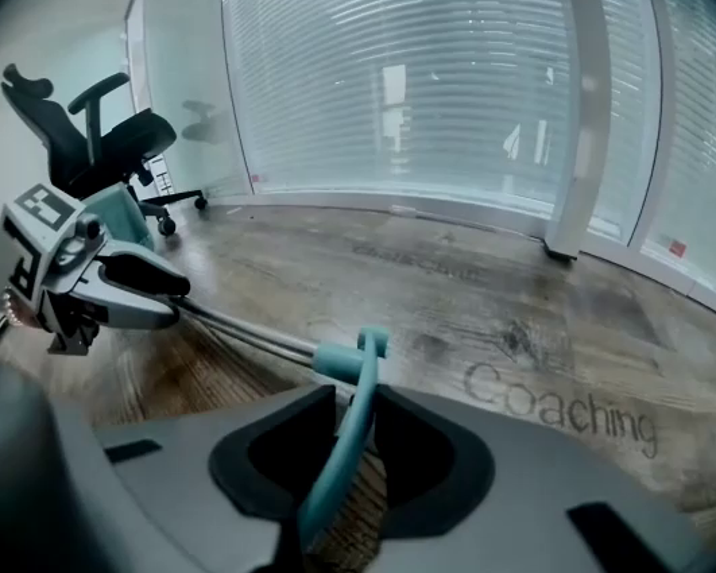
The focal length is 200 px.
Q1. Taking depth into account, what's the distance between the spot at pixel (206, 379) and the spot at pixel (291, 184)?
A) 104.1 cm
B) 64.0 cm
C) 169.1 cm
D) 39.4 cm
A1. B

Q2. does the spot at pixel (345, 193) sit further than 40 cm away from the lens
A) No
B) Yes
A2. B

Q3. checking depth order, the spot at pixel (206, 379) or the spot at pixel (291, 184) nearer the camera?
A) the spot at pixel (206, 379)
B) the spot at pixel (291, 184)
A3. A

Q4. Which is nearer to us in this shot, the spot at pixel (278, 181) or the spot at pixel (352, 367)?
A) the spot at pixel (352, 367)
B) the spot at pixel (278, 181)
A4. A

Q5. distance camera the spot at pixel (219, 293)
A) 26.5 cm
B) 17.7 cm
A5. A

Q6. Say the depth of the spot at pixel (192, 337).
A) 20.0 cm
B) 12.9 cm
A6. A

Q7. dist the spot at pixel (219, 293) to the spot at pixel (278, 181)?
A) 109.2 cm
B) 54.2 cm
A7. B

